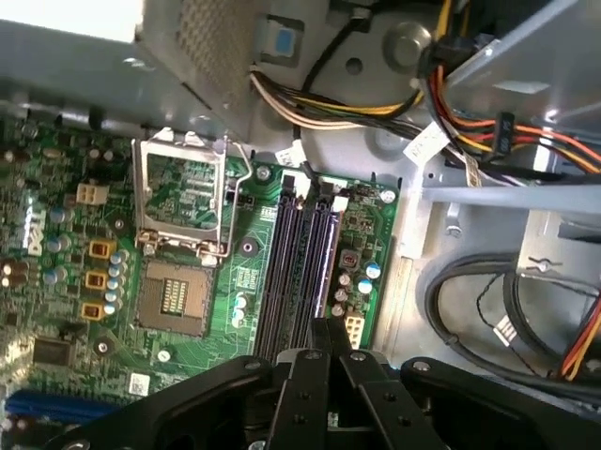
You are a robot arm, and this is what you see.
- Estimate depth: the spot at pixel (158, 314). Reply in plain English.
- Roughly 8.5 in.
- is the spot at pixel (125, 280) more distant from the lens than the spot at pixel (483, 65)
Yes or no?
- yes
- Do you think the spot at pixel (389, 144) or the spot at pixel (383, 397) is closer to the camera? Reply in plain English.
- the spot at pixel (383, 397)
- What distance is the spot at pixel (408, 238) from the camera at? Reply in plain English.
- Its depth is about 8.7 in.
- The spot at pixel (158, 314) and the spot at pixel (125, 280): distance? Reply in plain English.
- Roughly 1.1 in.
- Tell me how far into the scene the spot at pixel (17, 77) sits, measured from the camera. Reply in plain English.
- I'd say 5.0 in.
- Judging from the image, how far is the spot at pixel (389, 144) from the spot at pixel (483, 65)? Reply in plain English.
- Looks like 3.3 in.
